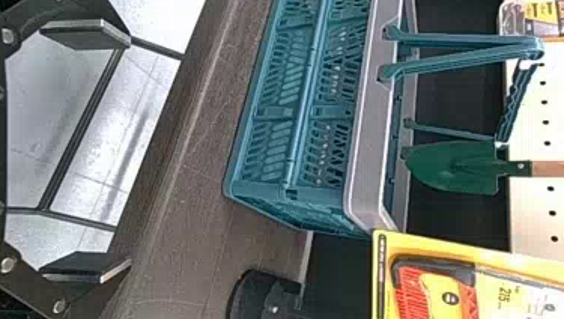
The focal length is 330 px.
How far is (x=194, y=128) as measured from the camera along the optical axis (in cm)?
29.0

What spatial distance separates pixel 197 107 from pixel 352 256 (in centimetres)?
33.9

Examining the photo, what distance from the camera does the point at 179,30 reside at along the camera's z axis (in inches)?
47.99

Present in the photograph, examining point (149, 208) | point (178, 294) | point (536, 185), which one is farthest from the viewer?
point (536, 185)

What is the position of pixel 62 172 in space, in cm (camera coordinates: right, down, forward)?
(-61.5, 3.6, 90.7)

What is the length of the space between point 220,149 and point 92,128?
840mm

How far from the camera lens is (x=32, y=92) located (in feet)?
2.755

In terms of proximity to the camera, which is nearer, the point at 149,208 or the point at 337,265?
the point at 149,208

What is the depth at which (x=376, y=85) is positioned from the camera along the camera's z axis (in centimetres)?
29.3

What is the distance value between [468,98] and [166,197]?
458 mm

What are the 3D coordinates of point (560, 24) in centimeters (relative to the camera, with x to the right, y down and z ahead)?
(31.0, -15.0, 35.8)

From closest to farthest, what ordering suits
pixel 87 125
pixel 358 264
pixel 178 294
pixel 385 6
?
pixel 178 294, pixel 385 6, pixel 358 264, pixel 87 125

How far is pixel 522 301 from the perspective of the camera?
280 mm

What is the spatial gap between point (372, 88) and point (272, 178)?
0.123m

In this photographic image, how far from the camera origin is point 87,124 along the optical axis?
0.959 m

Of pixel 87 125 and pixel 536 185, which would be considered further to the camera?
pixel 87 125

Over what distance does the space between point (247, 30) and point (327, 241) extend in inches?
13.40

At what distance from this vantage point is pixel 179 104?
29.4 cm

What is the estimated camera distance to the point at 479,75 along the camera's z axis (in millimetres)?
501

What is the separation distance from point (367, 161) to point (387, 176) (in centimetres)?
19.8

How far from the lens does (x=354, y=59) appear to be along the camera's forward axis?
12.72 inches

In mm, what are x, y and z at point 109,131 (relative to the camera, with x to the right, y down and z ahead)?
(-549, -88, 1027)

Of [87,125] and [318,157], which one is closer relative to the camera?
[318,157]
